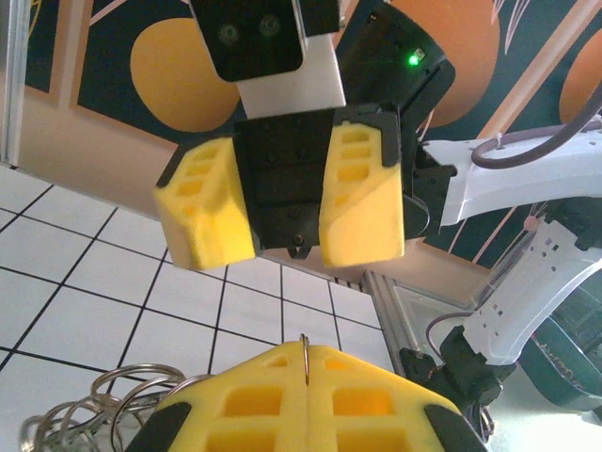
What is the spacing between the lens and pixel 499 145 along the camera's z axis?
314 millimetres

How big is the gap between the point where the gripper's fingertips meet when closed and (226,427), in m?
0.037

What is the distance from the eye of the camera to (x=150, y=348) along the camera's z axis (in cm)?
44.2

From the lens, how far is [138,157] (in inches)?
26.04

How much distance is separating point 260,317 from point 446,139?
0.457 meters

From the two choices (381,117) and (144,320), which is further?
(144,320)

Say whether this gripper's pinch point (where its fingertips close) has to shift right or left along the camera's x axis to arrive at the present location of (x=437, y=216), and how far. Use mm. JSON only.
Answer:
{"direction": "right", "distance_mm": 106}

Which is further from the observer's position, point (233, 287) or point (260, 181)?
point (233, 287)

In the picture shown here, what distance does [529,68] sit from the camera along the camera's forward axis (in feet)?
2.033

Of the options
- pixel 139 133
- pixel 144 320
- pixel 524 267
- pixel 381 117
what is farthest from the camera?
pixel 139 133

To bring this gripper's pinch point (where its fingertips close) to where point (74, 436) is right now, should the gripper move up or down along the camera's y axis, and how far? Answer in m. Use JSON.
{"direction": "down", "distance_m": 0.146}

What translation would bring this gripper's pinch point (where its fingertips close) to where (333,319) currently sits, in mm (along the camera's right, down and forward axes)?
(58, 123, 547)

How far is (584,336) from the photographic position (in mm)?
842

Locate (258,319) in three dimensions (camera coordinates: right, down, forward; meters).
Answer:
(-0.062, 0.138, 0.561)

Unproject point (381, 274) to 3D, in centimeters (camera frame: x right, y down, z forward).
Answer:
(18.6, 10.5, 84.2)

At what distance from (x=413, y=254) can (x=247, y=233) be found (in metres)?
0.704

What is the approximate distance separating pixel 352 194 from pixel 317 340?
0.502m

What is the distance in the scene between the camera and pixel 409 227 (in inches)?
10.74

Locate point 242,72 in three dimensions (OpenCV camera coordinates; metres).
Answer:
(-0.025, -0.069, 0.164)

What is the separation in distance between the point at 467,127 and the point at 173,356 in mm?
609

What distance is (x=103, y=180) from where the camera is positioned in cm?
67.6

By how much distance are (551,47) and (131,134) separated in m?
0.718

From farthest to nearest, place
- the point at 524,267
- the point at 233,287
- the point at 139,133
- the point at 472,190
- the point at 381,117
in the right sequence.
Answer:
the point at 139,133, the point at 233,287, the point at 524,267, the point at 472,190, the point at 381,117

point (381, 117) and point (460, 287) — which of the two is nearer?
point (381, 117)

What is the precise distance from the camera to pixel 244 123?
17.7 centimetres

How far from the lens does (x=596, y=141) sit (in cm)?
31.0

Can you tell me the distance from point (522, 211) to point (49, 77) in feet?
2.987
